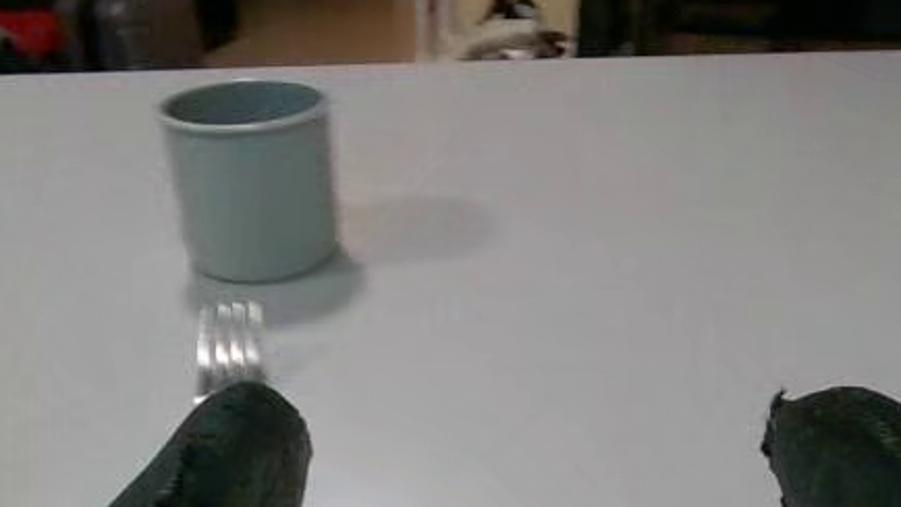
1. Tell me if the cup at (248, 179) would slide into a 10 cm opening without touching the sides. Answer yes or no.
Yes
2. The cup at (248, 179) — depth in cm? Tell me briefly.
Depth: 36.8 cm.
